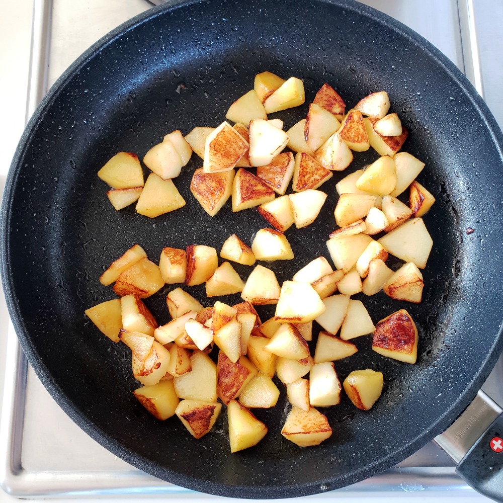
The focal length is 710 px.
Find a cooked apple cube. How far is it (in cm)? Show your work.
Pixel: (397, 337)
Endpoints: (391, 314), (405, 362)
Apparent size = sqrt((405 - 391)^2 + (362 - 314)^2) = 50 px
True size: about 2.9 cm
Depth = focal length * true size / apparent size = 710 * 2.9 / 50 = 41.2 cm
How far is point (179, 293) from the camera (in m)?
0.412
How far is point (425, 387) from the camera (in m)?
0.410
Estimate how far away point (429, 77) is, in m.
0.423
